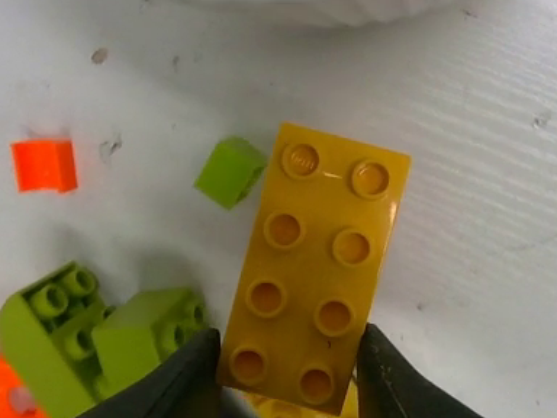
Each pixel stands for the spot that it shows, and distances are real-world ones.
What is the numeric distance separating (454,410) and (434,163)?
9.1cm

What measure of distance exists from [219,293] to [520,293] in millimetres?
95

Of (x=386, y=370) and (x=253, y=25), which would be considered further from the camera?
(x=253, y=25)

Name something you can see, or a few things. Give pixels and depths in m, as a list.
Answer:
- yellow brick (315,261): 0.132 m

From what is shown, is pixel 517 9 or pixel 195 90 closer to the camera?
pixel 517 9

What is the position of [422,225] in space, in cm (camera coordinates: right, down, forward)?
(4.3, 0.5, 16.8)

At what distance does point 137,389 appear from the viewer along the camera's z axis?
3.91 inches

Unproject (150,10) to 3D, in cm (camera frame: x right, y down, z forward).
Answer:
(-3.7, -5.7, 17.3)

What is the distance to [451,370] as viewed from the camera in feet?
0.581

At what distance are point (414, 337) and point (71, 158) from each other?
0.405ft

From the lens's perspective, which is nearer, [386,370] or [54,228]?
[386,370]

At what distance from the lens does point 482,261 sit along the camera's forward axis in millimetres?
167

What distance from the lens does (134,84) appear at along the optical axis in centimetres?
17.9

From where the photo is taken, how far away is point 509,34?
151 mm

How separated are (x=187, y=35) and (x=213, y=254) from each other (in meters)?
0.067

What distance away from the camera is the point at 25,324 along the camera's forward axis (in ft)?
0.567

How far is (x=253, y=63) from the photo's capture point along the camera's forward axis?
0.555 ft

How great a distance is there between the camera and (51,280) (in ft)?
0.613
